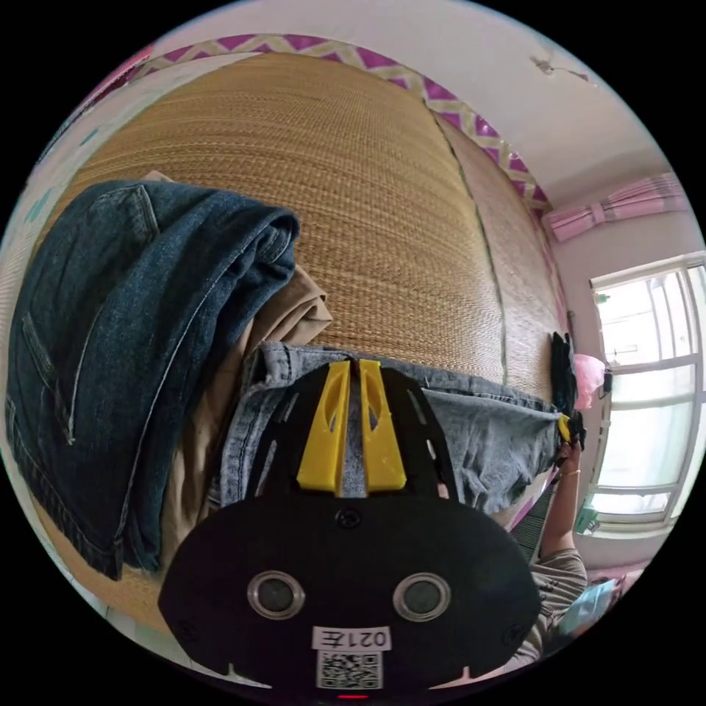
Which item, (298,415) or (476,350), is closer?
(298,415)

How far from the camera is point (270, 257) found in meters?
0.14

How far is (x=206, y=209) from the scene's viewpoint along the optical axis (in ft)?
0.35

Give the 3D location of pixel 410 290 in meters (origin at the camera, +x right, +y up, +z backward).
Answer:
(0.083, 0.100, -0.293)

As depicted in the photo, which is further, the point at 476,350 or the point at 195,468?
the point at 476,350

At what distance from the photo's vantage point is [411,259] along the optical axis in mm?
301

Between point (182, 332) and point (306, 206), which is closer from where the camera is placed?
point (182, 332)

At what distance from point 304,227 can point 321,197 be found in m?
0.07

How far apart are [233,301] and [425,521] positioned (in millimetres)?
171

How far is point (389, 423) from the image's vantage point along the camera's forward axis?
0.08 metres

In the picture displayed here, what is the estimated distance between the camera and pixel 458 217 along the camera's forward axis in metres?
0.40

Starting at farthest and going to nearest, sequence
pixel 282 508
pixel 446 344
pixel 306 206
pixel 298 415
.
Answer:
pixel 446 344
pixel 306 206
pixel 298 415
pixel 282 508

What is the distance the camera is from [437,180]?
0.40 metres

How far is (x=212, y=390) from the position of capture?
5.41 inches

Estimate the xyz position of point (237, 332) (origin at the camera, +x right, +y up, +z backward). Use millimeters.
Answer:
(-90, 20, -144)

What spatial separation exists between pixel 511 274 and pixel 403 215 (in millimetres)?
473

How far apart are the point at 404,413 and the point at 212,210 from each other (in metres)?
0.19

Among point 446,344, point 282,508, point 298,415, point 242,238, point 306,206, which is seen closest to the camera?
point 282,508

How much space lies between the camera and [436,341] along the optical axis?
0.31 metres

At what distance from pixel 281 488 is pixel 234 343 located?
124 mm

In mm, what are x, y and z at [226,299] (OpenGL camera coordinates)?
(-93, 43, -131)

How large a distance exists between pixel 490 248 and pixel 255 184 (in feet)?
1.95

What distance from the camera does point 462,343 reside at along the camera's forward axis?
338mm
